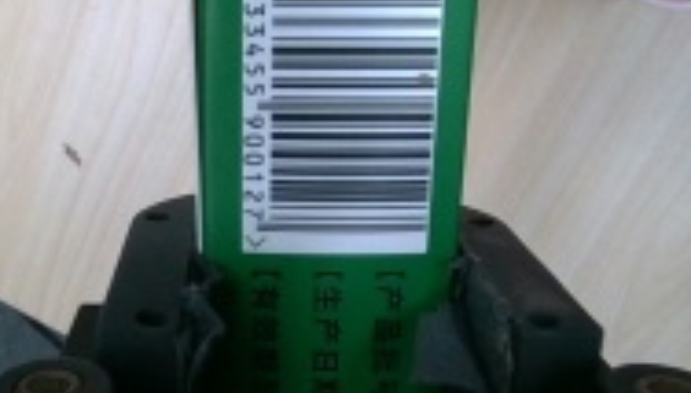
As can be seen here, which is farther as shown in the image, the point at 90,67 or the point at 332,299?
the point at 90,67

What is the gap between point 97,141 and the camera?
444 mm

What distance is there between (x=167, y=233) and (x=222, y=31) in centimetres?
2.9

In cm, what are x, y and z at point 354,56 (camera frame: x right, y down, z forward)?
(0.1, -1.5, 8.7)

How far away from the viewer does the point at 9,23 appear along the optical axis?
0.432 metres

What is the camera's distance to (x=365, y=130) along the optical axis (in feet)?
0.293

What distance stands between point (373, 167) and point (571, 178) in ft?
1.123

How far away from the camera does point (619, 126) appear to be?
405mm

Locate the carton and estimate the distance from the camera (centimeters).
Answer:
(328,152), 8.9 centimeters

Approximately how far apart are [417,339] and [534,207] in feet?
1.113

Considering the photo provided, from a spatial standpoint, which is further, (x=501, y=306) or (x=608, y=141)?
(x=608, y=141)

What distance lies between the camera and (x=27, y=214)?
462mm

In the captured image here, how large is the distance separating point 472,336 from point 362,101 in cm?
2.9

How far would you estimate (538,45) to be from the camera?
401 mm

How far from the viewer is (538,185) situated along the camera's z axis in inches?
16.45

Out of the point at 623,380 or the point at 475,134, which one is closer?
the point at 623,380

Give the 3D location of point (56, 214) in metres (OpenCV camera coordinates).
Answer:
(-0.173, 0.011, 0.459)

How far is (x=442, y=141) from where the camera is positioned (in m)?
0.091
